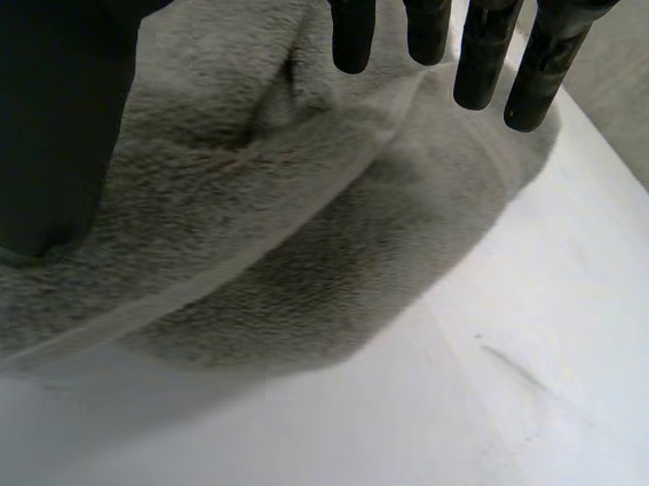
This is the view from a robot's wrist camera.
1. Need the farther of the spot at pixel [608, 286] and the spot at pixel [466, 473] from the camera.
Probably the spot at pixel [608, 286].
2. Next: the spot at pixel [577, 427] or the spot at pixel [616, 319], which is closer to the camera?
That's the spot at pixel [577, 427].
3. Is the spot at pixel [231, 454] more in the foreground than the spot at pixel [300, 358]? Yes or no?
yes
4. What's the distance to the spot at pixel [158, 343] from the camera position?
15.2 cm or so.
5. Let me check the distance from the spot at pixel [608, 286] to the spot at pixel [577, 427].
The distance is about 15.4 cm.
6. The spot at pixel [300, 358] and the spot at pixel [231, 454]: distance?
I'd say 4.1 cm.
